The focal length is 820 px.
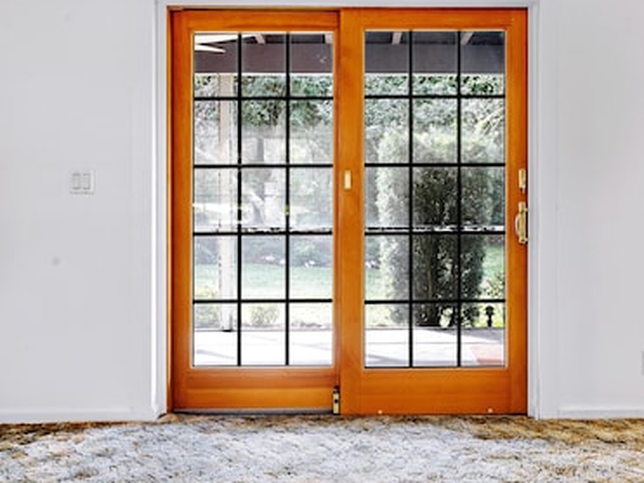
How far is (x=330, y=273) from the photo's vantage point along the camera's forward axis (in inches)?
158

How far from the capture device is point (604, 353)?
12.4 ft

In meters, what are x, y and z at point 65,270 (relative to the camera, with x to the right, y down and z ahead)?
(-1.17, 0.13, 3.86)

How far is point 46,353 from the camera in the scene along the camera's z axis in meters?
3.89

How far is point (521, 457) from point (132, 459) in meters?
1.52

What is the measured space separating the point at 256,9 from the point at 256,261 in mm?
1213

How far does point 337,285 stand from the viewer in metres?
3.99

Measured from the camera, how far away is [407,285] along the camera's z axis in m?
3.94

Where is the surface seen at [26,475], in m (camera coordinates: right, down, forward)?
(-1.08, 0.86, 3.16)

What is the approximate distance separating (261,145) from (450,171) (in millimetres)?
920

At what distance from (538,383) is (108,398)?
198 cm

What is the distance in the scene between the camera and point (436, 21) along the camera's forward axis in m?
3.85

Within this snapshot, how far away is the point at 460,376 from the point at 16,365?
2056 millimetres

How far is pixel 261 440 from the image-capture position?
139 inches

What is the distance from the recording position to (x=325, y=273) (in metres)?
4.01

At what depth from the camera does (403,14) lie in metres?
3.85

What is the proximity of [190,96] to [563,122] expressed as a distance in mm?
1771

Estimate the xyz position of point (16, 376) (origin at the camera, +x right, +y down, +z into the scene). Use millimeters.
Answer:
(-1392, 611, 3902)
